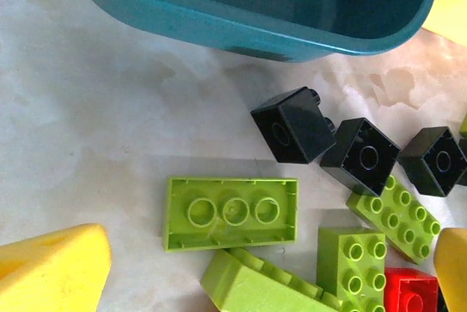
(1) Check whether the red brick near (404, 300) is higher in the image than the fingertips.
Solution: No.
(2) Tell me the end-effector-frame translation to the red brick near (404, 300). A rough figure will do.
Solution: 73 millimeters to the right, 98 millimeters down and 54 millimeters forward.
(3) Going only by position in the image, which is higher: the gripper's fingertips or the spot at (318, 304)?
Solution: The gripper's fingertips.
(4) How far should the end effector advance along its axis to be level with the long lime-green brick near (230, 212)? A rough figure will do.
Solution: 54 millimeters.
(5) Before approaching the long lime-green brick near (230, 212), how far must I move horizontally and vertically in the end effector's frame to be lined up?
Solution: 19 millimeters to the left and 36 millimeters down.
